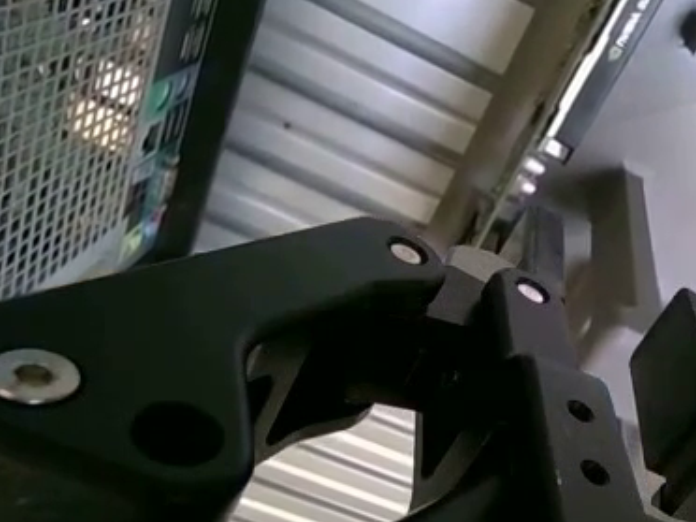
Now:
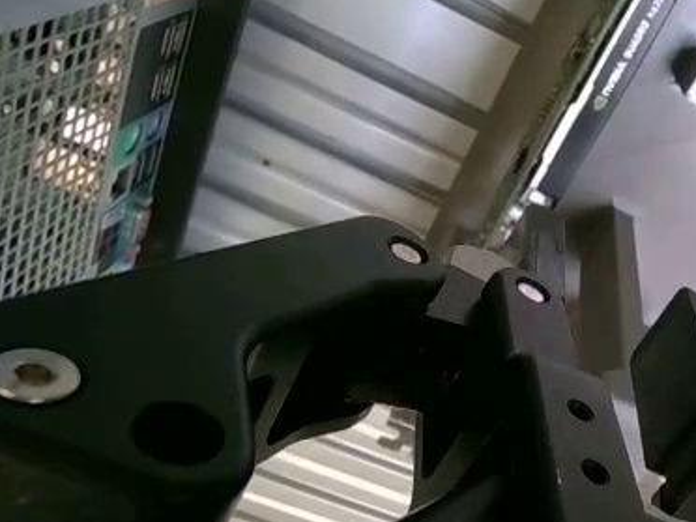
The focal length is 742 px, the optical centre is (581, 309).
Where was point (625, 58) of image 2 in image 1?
[639, 9]
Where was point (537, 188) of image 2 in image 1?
[554, 136]
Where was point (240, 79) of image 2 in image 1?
[265, 43]
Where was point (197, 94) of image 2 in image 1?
[223, 56]
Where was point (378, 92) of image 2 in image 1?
[397, 56]
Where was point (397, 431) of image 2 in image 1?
hidden
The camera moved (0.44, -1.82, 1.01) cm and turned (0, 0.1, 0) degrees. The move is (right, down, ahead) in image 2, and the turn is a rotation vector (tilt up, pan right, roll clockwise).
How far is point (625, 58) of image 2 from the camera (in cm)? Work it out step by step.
Same point in image 1: (639, 9)
Lens distortion: small
Without the rotation = (639, 9) rotated by (0, -0.1, 0) degrees = (638, 9)
Shift in y = 9 - 58 = -49 px
Pixels from centre = 9 - 309 = -300 px
Depth = (focal length * move down - pixels from centre * move ahead) / shift = (742 * (-1.82) - (-300) * 1.01) / (-49) = (-1350.44 - (-303)) / (-49) = -1047.44 / (-49) = 21.4 cm
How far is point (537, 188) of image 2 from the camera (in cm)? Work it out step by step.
Same point in image 1: (554, 136)
Lens distortion: small
Without the rotation = (554, 136) rotated by (0, -0.1, 0) degrees = (553, 136)
Shift in y = 136 - 188 = -52 px
Pixels from centre = 136 - 309 = -173 px
Depth = (focal length * move down - pixels from centre * move ahead) / shift = (742 * (-1.82) - (-173) * 1.01) / (-52) = (-1350.44 - (-174.73)) / (-52) = -1175.71 / (-52) = 22.6 cm
